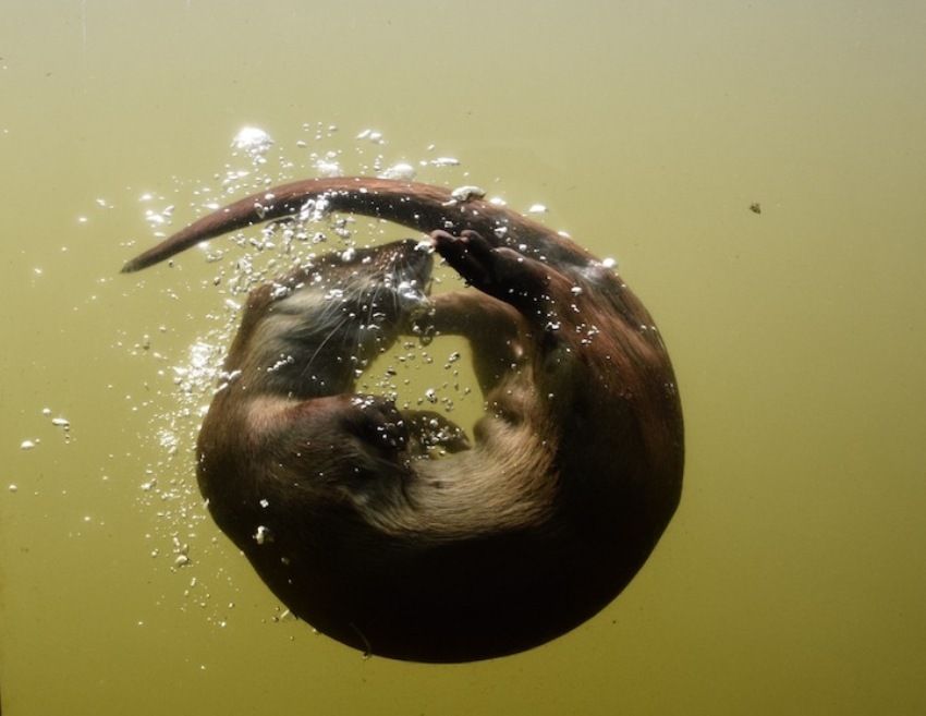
Q: Estimate depth: the submerged animal. In mm, please. Reply in plain English.
A: Measured from the camera, the submerged animal is 1142 mm away.
